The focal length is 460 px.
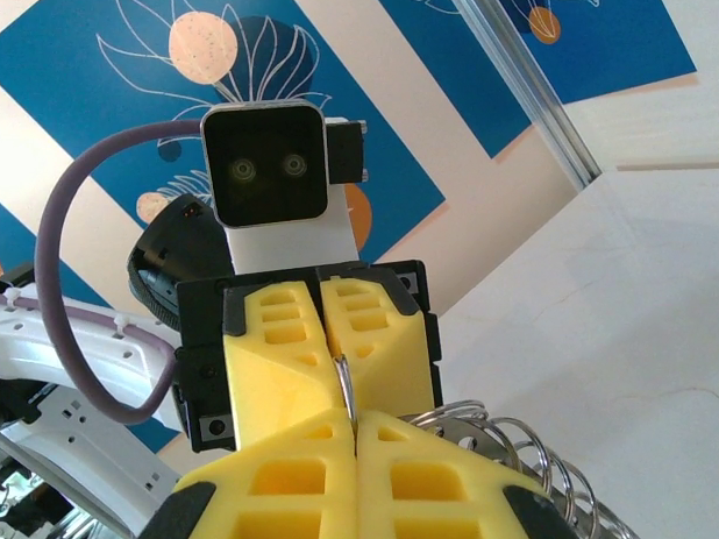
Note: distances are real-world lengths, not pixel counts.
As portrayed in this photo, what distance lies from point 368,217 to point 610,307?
0.398 m

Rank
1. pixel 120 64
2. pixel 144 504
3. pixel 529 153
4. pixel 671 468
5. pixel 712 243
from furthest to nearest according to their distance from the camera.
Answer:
pixel 529 153, pixel 120 64, pixel 712 243, pixel 144 504, pixel 671 468

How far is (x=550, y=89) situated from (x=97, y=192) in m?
0.757

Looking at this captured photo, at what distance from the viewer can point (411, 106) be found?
2.508ft

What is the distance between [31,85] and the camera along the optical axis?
648mm

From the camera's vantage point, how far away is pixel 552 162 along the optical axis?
835mm

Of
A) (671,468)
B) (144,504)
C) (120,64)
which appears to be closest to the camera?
(671,468)

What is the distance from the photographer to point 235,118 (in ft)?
0.510

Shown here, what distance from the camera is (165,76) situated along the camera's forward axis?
682 mm

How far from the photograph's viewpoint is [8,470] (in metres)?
1.078

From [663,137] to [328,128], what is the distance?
67.1 centimetres

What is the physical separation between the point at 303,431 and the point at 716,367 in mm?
441

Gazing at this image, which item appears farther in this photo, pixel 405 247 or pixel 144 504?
pixel 405 247

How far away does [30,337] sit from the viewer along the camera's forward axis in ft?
1.023

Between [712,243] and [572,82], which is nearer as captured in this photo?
[712,243]

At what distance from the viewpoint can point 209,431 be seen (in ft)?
0.551

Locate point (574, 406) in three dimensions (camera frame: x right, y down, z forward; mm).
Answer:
(212, 135, 452)

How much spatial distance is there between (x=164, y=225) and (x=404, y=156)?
0.594m

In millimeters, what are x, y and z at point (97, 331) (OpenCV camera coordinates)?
(-184, 43, 316)

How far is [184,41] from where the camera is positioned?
0.679 meters

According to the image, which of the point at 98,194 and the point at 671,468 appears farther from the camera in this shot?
the point at 98,194

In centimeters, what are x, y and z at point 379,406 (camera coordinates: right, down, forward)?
(0.4, 3.0, 10.0)

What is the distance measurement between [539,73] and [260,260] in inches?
29.81
